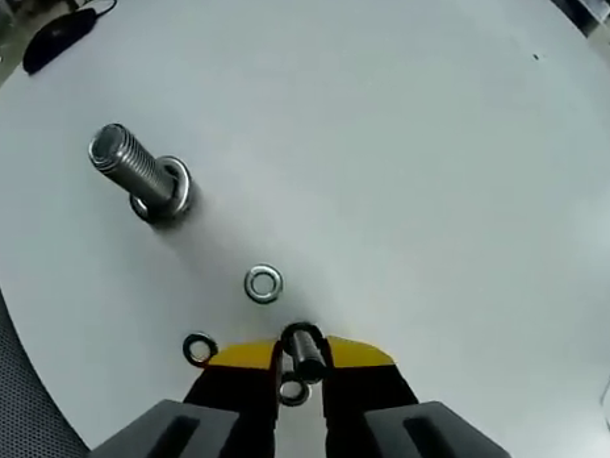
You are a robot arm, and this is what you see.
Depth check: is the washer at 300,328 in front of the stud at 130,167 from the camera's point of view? No
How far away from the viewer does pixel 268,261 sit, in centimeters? Depth: 14 centimeters.
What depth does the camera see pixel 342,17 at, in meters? 0.19 meters from the camera.
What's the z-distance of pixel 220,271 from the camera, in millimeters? The depth is 137 millimeters.
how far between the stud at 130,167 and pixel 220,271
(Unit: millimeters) Roughly 70 millimeters.
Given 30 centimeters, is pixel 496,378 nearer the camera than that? Yes
